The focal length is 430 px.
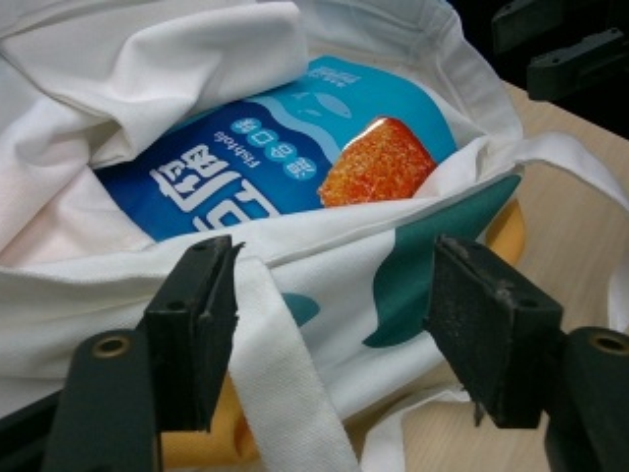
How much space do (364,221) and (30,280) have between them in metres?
0.134

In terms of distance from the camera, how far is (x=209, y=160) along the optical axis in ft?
0.732

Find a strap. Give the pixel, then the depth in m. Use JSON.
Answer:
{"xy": [278, 372], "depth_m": 0.122}

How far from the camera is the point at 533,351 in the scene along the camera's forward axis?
72mm

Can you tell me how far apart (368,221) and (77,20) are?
0.181 m

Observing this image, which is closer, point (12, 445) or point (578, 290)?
point (12, 445)

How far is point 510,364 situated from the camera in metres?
0.073

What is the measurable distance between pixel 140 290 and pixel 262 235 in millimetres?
63

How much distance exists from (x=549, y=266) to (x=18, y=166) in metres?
0.340

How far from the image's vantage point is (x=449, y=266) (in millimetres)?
93

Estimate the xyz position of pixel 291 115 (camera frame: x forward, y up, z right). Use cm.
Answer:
(24.8, 7.0, -1.3)

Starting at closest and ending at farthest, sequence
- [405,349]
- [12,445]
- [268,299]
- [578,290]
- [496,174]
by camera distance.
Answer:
1. [12,445]
2. [268,299]
3. [405,349]
4. [496,174]
5. [578,290]

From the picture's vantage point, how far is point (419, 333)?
201 mm

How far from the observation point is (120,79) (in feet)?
0.735

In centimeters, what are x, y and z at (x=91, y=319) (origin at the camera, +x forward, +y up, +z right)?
(13.5, -2.7, -7.3)

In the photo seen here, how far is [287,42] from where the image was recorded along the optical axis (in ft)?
0.803

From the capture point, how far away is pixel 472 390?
8.3 cm

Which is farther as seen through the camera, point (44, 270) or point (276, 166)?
point (276, 166)
